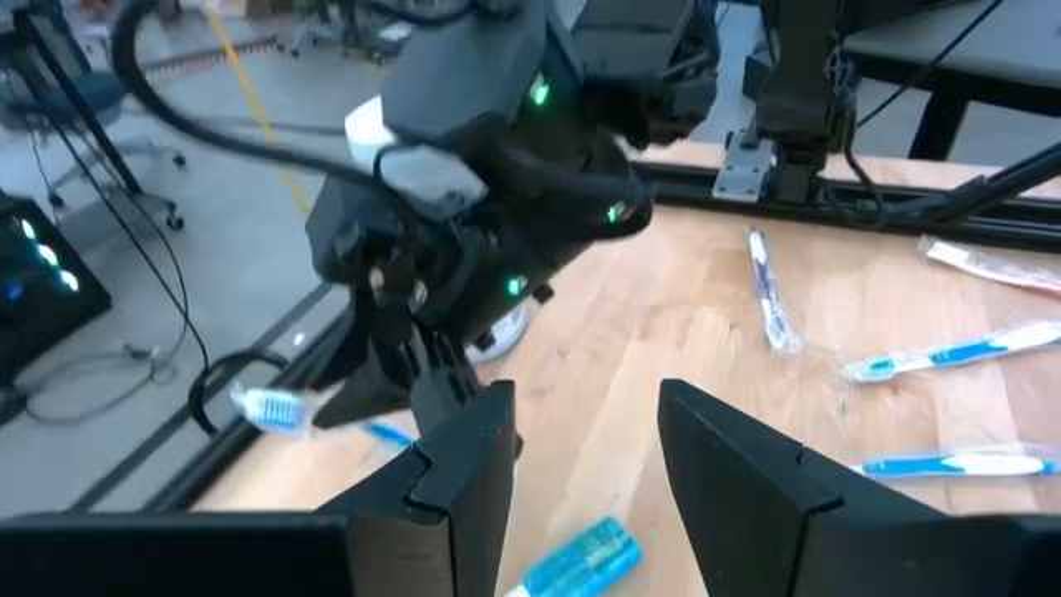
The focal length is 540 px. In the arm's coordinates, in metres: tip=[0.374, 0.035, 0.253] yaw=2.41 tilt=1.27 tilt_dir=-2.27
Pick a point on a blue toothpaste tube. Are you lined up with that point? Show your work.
Blue toothpaste tube: pixel (599, 556)
Spot straight below the gripper: below the picture
Offset right in the picture: about 0.008 m
Offset up in the picture: about 0.087 m
Picture right, in the arm's axes = (cos(yaw), sin(yaw)) = (cos(2.41), sin(2.41)) = (-0.744, 0.668)
Picture up, in the arm's axes = (-sin(yaw), cos(yaw)) = (-0.668, -0.744)
Move = offset right * picture right + offset up * picture up = 0.008 * (-0.744, 0.668) + 0.087 * (-0.668, -0.744) = (-0.064, -0.059) m
New position = tip + move = (0.374, 0.035) + (-0.064, -0.059) = (0.310, -0.024) m
Distance to move = sqrt((-0.064)^2 + (-0.059)^2) = 0.087 m
Lined up (within 0.02 m)? 0.087 >= 0.02, so no
